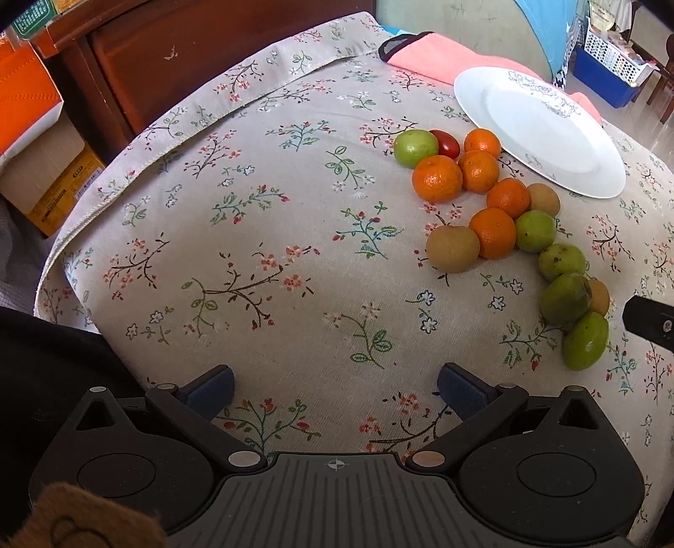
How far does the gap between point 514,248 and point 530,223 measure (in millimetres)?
23

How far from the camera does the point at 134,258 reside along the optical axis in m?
0.189

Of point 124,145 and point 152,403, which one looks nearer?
point 152,403

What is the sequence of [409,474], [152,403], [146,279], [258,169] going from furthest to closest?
[258,169] → [146,279] → [152,403] → [409,474]

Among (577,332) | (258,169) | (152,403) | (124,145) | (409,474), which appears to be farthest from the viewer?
(124,145)

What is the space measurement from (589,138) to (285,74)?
35.2 centimetres

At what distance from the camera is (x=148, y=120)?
0.233 meters

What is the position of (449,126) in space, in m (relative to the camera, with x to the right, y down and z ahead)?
(0.100, -0.147, 0.241)

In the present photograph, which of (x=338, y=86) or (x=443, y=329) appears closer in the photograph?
(x=443, y=329)

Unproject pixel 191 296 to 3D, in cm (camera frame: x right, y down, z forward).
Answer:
(-8.8, 0.3, 17.4)

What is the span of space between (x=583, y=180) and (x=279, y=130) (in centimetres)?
27.6

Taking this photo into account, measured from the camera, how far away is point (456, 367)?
12.9 centimetres

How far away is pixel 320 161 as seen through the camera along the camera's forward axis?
0.221 m

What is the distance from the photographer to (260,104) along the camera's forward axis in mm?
270

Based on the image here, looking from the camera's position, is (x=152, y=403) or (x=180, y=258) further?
(x=180, y=258)

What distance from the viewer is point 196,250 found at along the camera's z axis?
19.1 centimetres

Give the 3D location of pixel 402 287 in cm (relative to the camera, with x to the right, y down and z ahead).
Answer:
(3.6, -0.2, 17.6)

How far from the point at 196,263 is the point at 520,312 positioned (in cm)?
20.3

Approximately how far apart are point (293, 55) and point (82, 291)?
32.2 cm

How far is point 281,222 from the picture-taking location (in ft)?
0.649

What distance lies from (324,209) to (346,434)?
0.137m

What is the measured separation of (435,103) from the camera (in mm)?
261

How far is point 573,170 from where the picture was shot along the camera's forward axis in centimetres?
21.6
